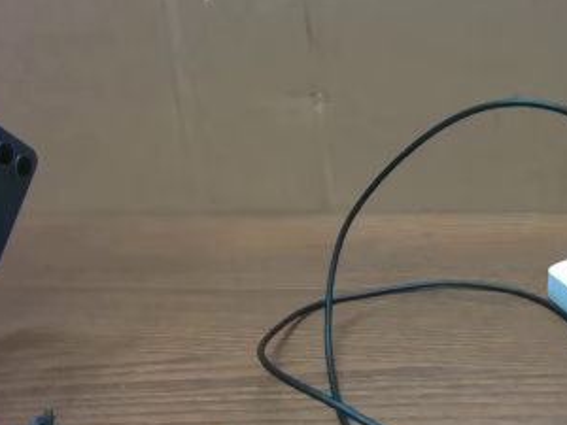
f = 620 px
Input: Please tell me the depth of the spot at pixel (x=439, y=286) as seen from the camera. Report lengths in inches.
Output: 19.0 inches
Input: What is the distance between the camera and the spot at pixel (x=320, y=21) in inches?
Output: 23.0 inches
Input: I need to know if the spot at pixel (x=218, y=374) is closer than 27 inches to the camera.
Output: Yes
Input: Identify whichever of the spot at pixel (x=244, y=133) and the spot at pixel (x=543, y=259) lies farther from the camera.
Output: The spot at pixel (x=244, y=133)
